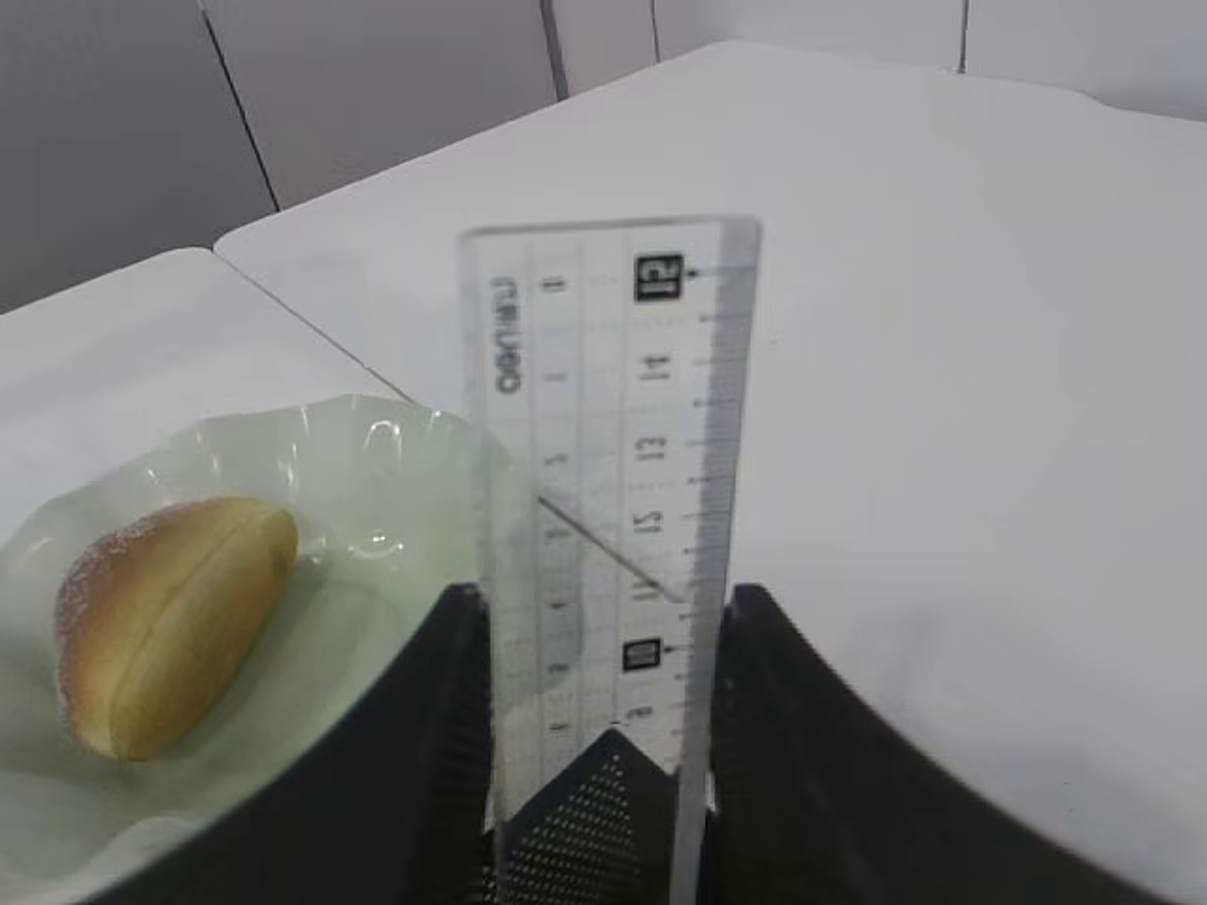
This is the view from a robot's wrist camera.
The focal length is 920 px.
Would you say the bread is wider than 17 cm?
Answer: No.
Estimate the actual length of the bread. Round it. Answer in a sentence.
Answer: Measured along its longest side, the bread is about 10 cm.
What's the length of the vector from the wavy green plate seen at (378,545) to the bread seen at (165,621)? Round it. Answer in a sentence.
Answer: In the real scene, the wavy green plate and the bread are separated by 10 cm, point to point.
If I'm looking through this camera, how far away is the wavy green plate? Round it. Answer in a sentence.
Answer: The wavy green plate appears at a camera distance of 41 cm.
